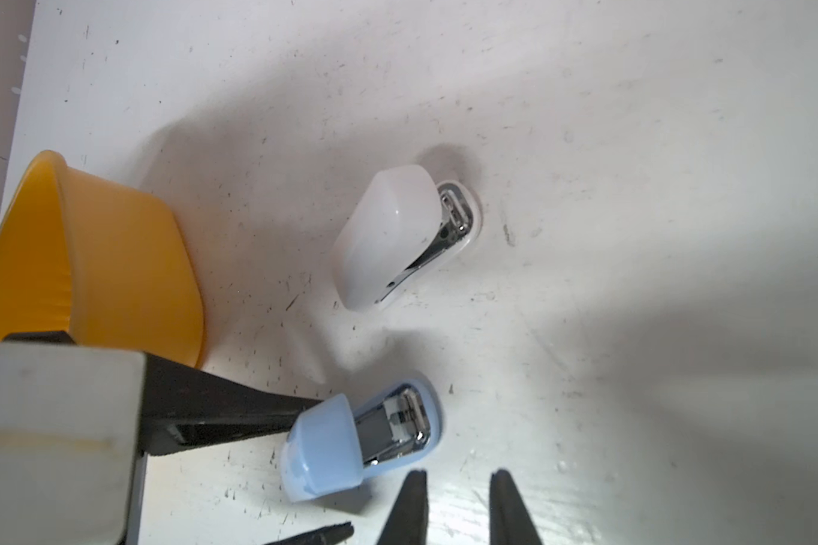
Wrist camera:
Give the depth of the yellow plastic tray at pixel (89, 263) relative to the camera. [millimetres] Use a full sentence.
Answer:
From the lens, the yellow plastic tray at pixel (89, 263) is about 187 mm away.
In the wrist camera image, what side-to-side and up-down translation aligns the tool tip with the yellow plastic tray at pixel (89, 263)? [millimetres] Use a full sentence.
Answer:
To aim the arm at the yellow plastic tray at pixel (89, 263), jog it 168 mm to the left and 2 mm up.
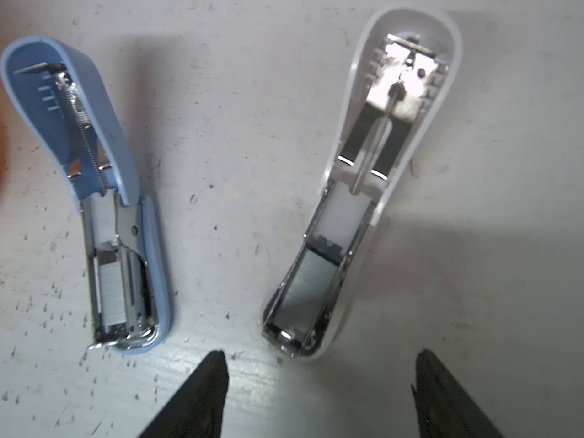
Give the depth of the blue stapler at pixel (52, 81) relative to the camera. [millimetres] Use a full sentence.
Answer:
From the lens, the blue stapler at pixel (52, 81) is about 110 mm away.
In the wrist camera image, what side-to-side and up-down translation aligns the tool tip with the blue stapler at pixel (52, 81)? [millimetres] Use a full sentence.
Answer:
To aim the arm at the blue stapler at pixel (52, 81), jog it 94 mm to the left and 70 mm up.
